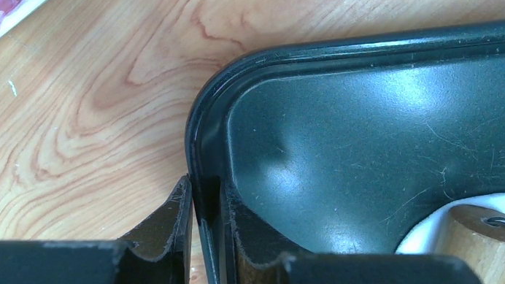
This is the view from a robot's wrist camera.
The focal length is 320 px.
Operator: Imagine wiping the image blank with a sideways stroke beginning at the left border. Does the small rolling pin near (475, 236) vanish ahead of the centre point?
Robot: No
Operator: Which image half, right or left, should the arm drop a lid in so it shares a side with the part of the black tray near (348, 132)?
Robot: Right
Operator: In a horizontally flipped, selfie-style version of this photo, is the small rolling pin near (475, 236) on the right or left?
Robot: Left
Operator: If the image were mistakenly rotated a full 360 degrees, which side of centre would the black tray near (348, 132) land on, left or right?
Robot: Right
